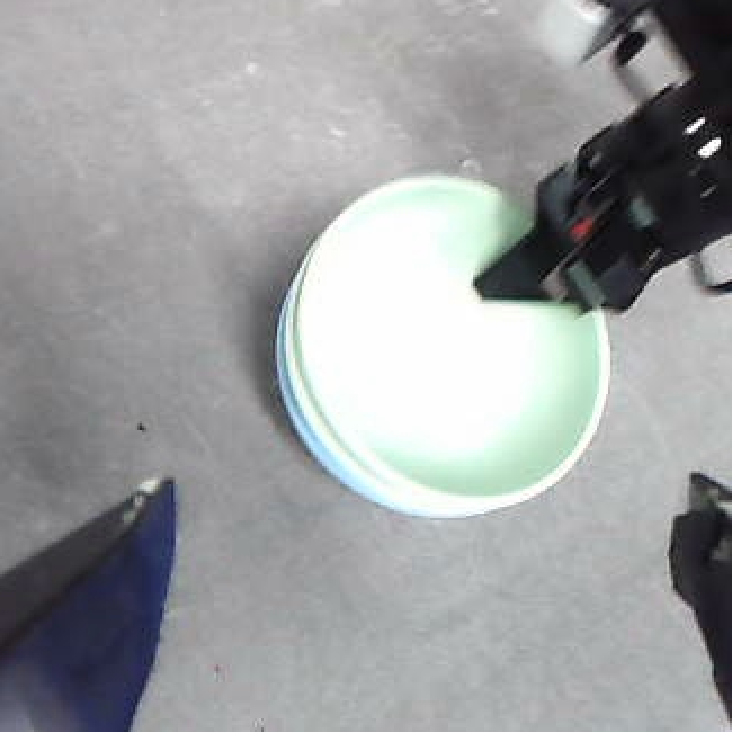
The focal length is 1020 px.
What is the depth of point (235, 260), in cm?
51.2
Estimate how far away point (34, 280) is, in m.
0.483
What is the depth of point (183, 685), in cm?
41.1
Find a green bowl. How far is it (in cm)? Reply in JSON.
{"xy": [465, 399], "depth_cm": 47.0}
